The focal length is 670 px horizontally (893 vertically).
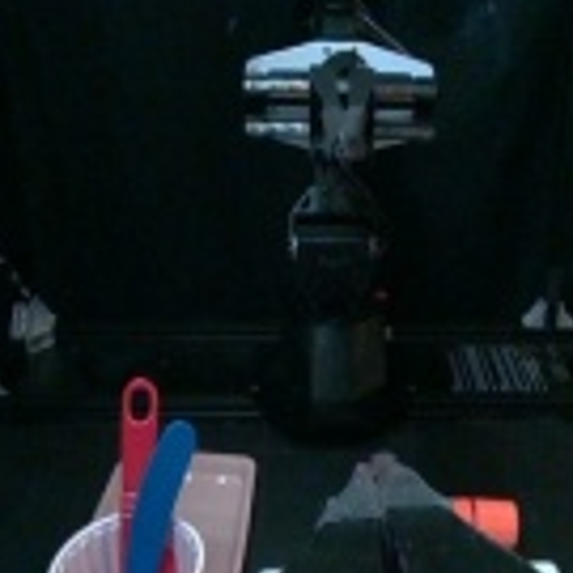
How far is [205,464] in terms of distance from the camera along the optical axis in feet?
2.087

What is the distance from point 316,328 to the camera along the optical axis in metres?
0.658

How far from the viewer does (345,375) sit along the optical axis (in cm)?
66.0

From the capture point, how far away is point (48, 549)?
573 mm

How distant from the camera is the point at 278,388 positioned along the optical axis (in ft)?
2.338

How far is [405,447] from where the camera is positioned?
64.9 cm
